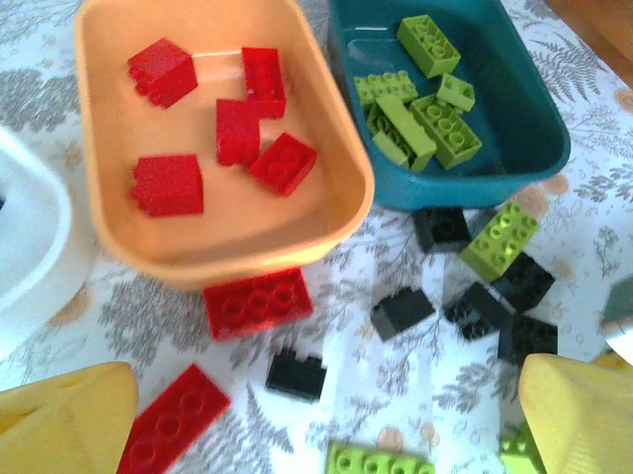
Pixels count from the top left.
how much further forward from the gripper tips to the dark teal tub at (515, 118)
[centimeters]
Estimated 27.5 cm.

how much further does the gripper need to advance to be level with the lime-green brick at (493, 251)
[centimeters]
Approx. 18.5 cm.

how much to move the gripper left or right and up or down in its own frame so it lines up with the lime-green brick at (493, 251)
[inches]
Move the gripper 5.0 in to the right and 2.5 in down.

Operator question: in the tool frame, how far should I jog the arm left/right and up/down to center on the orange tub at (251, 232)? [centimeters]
The sideways and vertical offset from the gripper's axis to the orange tub at (251, 232) is 5.2 cm to the left and 4.8 cm down.

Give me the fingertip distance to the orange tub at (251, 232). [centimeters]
My estimate: 19.8 cm.

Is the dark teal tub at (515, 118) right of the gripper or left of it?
That's right.

